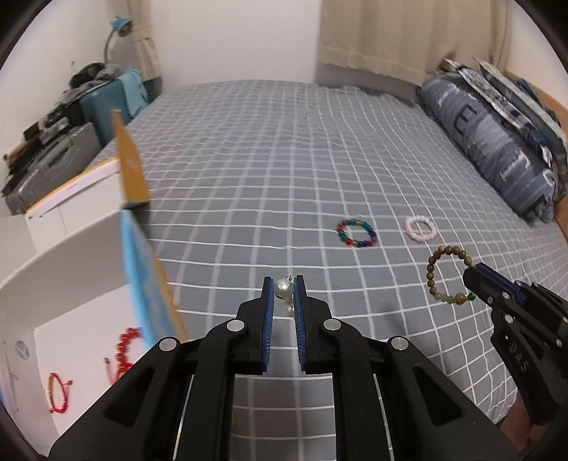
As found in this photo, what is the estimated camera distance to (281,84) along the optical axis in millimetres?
884

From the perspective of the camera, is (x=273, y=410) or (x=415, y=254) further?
(x=415, y=254)

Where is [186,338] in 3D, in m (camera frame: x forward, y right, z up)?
(0.212, -0.110, -0.120)

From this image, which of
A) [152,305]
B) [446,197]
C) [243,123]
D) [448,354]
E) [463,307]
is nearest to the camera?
[152,305]

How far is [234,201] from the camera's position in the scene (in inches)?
15.36

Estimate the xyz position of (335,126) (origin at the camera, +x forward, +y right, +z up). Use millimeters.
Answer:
(678, 184, 371)

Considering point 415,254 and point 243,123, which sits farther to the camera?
point 243,123

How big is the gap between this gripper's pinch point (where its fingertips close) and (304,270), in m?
0.168

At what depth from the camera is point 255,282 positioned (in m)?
0.278

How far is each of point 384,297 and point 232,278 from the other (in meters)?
0.208

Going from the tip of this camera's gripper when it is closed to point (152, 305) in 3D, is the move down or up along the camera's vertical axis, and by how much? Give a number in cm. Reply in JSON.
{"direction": "down", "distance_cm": 2.7}

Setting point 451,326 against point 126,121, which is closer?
point 451,326

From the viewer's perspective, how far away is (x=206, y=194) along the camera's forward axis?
1.319 feet

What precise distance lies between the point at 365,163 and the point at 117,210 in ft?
1.768

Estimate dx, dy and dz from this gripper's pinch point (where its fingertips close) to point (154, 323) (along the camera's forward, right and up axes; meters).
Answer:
(0.007, -0.099, -0.036)

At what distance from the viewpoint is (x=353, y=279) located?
286 millimetres

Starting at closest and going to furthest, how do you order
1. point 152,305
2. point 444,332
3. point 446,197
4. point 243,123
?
point 152,305 < point 444,332 < point 446,197 < point 243,123

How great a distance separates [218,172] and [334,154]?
0.980 ft

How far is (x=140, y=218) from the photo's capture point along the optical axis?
13.71 inches

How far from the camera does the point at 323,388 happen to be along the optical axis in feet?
0.636

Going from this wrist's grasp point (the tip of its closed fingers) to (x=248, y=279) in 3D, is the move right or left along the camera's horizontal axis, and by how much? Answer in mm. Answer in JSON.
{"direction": "left", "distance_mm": 45}

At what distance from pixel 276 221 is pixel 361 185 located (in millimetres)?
219

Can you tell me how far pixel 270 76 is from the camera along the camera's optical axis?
900mm

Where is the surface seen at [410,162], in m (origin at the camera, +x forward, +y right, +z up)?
(0.559, 0.388, 0.215)

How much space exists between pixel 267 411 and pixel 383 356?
0.190 meters

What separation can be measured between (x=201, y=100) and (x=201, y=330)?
0.924m

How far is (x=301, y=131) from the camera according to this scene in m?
0.630
